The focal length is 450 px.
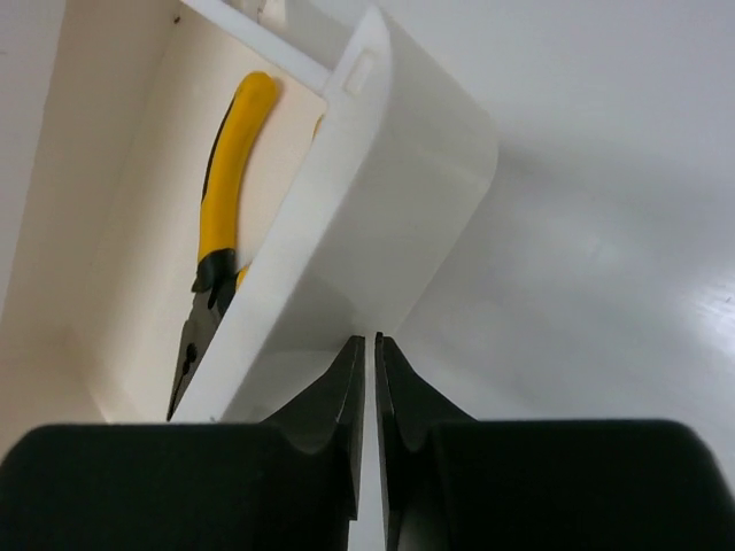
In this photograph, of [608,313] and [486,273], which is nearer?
[608,313]

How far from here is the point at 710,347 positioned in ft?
0.759

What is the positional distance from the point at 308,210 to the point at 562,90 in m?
0.222

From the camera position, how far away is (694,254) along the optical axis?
0.770ft

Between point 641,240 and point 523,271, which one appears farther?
point 523,271

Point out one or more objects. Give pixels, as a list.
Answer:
- pliers [224, 217]
- outer wall [379, 207]

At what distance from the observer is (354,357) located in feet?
0.399

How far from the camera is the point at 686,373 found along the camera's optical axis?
0.777 feet

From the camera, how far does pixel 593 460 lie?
3.2 cm

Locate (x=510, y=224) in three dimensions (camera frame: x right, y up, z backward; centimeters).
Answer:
(8.6, 3.6, -28.8)

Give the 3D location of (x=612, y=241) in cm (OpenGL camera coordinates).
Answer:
(13.5, 2.3, -25.6)

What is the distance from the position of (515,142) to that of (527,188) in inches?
1.22

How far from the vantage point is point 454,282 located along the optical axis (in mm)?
309

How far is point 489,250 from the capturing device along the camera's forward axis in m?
0.295

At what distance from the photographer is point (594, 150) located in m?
0.260

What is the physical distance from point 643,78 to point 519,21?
0.282 ft

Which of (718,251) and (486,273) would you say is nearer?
(718,251)
